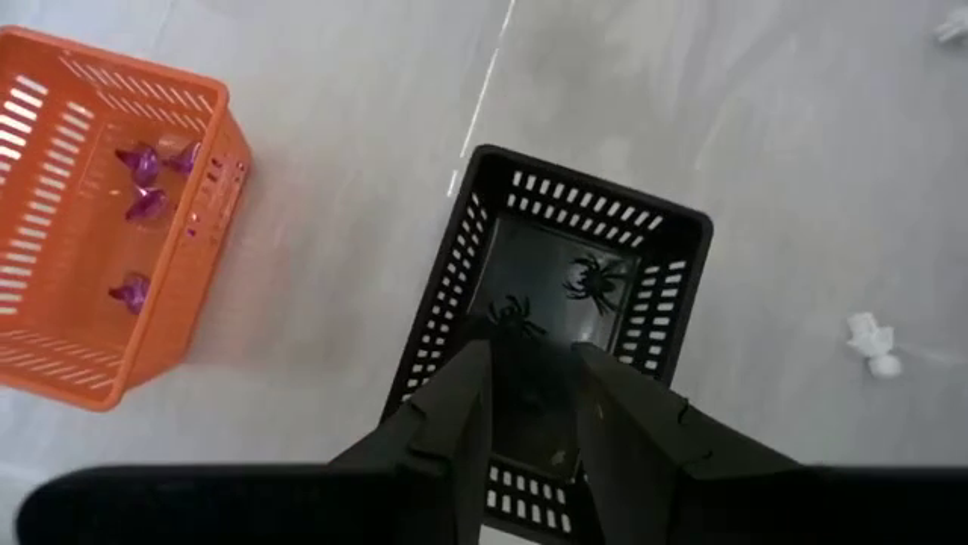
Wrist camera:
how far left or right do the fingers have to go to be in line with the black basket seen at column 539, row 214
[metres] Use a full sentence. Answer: The sideways correction needed to align the end effector with the black basket seen at column 539, row 214 is 0.016 metres to the right.
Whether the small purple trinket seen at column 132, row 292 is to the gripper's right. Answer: no
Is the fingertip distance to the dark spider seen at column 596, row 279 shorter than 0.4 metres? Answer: yes
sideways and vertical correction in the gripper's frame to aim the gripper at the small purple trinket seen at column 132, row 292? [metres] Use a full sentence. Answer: To line the gripper up with the small purple trinket seen at column 132, row 292 in its own frame, it should move 0.202 metres to the left and 0.042 metres down.
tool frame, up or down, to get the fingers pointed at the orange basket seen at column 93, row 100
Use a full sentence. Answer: In the gripper's frame, pointing straight at the orange basket seen at column 93, row 100 requires the gripper to move up.
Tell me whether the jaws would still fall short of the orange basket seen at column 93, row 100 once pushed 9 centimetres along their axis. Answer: yes
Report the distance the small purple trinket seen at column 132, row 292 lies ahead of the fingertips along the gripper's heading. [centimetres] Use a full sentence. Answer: The gripper's remaining advance to be level with the small purple trinket seen at column 132, row 292 is 14.5 centimetres.
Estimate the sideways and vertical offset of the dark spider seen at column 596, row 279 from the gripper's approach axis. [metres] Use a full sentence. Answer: The alignment correction needed for the dark spider seen at column 596, row 279 in the gripper's frame is 0.048 metres to the right and 0.036 metres down.
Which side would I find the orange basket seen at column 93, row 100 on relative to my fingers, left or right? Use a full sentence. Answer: Aligning the TCP with the orange basket seen at column 93, row 100 requires a shift to the left.
